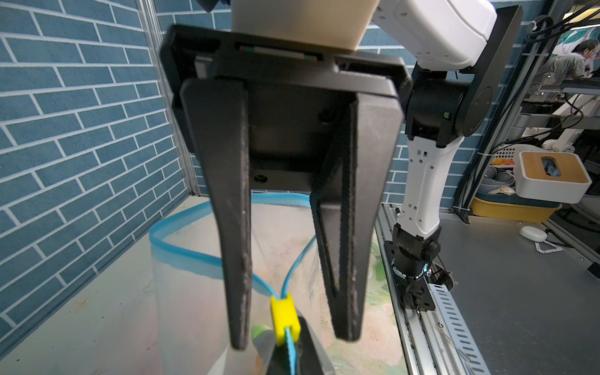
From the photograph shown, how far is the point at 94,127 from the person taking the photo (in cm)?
51.4

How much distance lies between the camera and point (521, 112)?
0.58m

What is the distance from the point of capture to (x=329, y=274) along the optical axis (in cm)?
9.2

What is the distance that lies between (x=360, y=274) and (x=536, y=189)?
2.935 ft

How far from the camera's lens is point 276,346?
7.7cm

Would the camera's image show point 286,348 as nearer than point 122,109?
Yes

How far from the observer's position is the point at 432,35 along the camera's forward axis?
0.20 metres

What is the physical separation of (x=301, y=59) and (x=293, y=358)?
97 mm

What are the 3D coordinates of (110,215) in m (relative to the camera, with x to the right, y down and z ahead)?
(-0.494, 0.024, 0.573)

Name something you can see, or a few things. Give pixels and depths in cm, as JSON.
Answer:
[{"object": "yellow slider", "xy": [283, 316], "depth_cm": 8.5}]

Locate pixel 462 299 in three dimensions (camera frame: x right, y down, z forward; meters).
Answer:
(0.386, 0.198, 0.473)

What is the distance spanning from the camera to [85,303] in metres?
0.46

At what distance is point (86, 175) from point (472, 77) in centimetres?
76.3

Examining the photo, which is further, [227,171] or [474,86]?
[474,86]

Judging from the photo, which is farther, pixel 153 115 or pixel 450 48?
pixel 153 115

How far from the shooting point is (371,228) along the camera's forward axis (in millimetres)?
78

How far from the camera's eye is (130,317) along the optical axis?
0.44 metres

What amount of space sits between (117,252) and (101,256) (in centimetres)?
4.4
